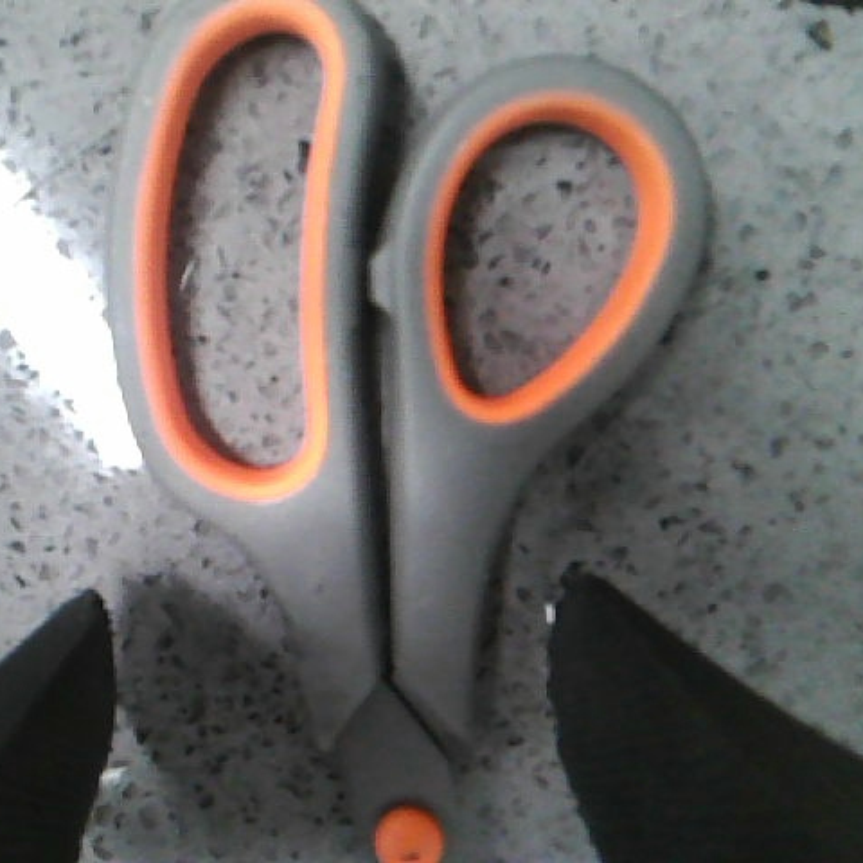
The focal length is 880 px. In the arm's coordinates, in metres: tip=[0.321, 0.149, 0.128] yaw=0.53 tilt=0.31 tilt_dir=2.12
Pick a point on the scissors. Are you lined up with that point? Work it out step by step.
Scissors: at (374, 538)
Going straight down, the gripper lands at: (344, 638)
Error right in the image ≈ 0.004 m
Error up in the image ≈ 0.014 m
Image right, in the arm's axes = (cos(yaw), sin(yaw)) = (cos(0.53), sin(0.53)) = (0.863, 0.506)
Image up, in the arm's axes = (-sin(yaw), cos(yaw)) = (-0.506, 0.863)
Move = error right × image right + error up × image up = 0.004 × (0.863, 0.506) + 0.014 × (-0.506, 0.863) = (-0.004, 0.014) m
Goal = tip + move = (0.321, 0.149) + (-0.004, 0.014) = (0.317, 0.163) m
Length of the move = √((-0.004)² + 0.014²) = 0.015 m
Lined up (within 0.02 m)? 0.015 < 0.02, so yes
